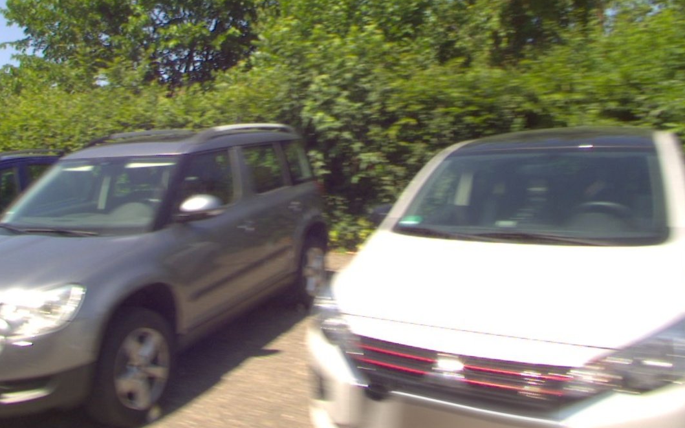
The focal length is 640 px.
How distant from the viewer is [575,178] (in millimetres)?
5358

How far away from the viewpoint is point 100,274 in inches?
129

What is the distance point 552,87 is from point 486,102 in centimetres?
69

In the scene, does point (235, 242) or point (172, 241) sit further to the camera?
point (235, 242)

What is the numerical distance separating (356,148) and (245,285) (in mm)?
3511

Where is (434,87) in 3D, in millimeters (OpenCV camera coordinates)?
(1081, -1466, 7845)

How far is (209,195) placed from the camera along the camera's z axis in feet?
13.4

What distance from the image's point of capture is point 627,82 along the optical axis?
7.17 m

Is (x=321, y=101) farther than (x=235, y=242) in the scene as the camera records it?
Yes

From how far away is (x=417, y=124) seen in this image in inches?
307

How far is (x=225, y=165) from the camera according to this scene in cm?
491

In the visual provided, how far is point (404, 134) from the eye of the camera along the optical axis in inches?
310

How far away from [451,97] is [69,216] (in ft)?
15.3

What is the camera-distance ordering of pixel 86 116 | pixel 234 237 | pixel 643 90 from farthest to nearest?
pixel 86 116 > pixel 643 90 > pixel 234 237

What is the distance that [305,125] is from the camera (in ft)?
27.8

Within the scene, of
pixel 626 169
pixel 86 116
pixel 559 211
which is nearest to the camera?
pixel 626 169

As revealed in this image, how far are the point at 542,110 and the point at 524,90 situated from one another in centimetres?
73

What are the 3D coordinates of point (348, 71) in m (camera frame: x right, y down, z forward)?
(0.06, -1.81, 8.42)

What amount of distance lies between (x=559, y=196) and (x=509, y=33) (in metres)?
6.60

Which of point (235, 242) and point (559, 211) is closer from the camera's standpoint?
point (235, 242)

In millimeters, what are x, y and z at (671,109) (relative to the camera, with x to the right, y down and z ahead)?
(3126, -978, 6643)

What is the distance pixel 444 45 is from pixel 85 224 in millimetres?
10537

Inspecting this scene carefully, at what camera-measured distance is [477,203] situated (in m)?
4.58
